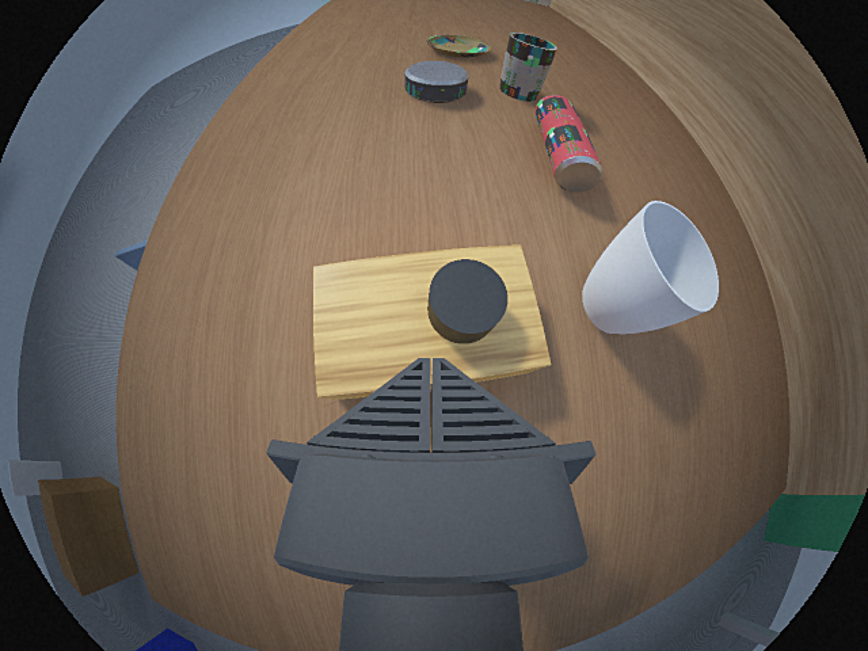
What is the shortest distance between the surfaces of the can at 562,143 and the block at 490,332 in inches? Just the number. 4.9
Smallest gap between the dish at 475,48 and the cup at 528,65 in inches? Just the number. 3.7
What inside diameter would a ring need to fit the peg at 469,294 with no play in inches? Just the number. 1.7
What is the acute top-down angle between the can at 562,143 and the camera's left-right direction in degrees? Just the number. 87
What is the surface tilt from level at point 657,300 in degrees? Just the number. 89
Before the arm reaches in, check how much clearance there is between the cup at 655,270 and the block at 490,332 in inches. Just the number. 2.3
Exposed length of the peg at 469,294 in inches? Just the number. 1.0
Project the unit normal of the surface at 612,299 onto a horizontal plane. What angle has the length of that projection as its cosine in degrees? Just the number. 6
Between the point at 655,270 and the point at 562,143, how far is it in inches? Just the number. 7.2
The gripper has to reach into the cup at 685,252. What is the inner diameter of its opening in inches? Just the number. 3.1
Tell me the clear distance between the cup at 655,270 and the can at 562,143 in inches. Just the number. 3.4
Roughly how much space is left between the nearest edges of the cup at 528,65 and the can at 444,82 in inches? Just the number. 2.2
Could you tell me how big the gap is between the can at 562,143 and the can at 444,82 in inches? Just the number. 3.8
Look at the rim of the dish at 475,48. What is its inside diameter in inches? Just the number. 4.5
